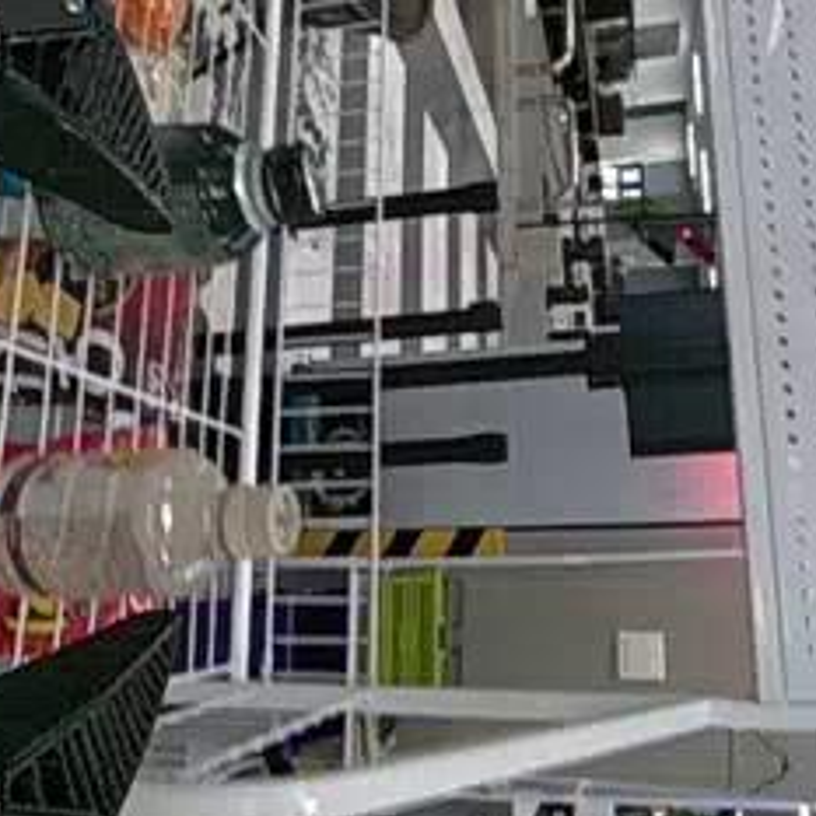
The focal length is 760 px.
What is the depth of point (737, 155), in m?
0.519
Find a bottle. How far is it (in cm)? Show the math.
Pixel: (239, 183)
Endpoints: (172, 126), (183, 266)
Size in pixels = sqrt((183 - 172)^2 + (266 - 126)^2) = 140 px
Physical size: about 6.4 cm
Depth = focal length * physical size / size in pixels = 760 * 6.4 / 140 = 34.7 cm
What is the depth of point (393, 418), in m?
2.380
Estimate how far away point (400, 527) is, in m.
2.256
